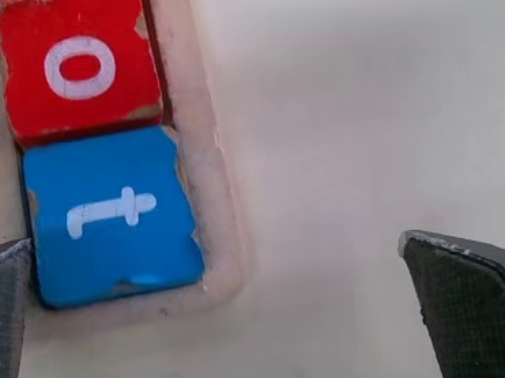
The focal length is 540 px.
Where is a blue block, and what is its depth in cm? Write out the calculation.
Location: (112, 212)
Endpoints: (95, 138), (125, 294)
Apparent size = √((125 - 95)² + (294 - 138)²) = 159 px
Physical size ≈ 3.1 cm
Distance from the camera = focal length · physical size / apparent size = 540 · 3.1 / 159 = 10.5 cm
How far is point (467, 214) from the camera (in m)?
0.107
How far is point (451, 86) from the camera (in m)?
0.114
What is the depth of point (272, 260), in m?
0.106
